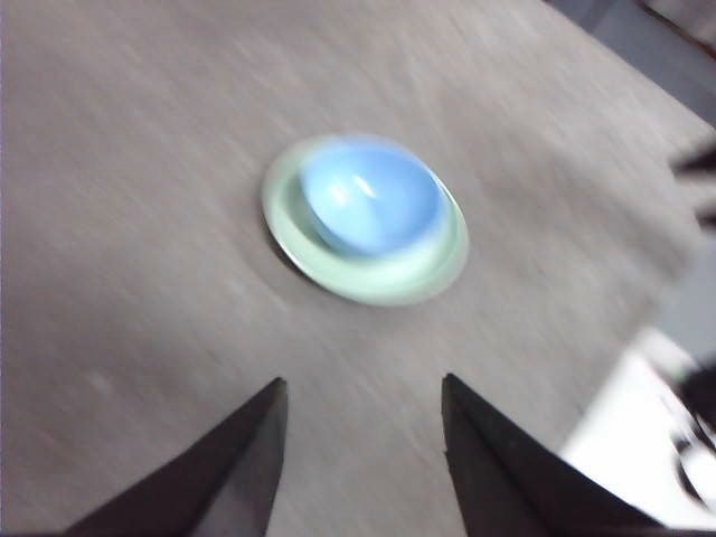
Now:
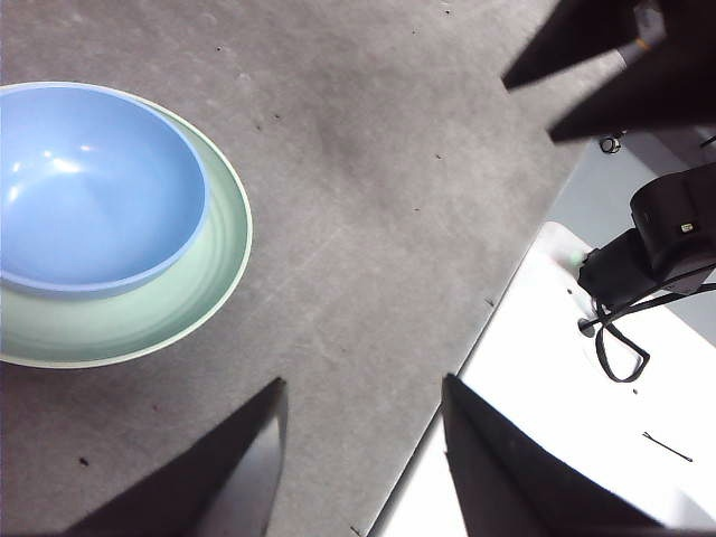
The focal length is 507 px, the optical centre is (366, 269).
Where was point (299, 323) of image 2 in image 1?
[400, 426]
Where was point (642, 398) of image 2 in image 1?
out of view
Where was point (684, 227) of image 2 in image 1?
out of view
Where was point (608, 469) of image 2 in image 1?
out of view
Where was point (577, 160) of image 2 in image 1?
[687, 269]
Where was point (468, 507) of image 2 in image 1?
on the gripper
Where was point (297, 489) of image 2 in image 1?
out of view
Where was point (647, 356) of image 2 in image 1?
out of view
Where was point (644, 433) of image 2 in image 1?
out of view
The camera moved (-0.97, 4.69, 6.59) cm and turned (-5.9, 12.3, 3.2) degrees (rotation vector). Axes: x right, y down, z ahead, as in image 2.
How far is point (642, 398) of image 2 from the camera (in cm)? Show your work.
In image 1: out of view, so can't triangulate
Depth ≈ 46.5 cm
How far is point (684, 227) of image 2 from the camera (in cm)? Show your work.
In image 1: out of view, so can't triangulate
Depth ≈ 39.2 cm
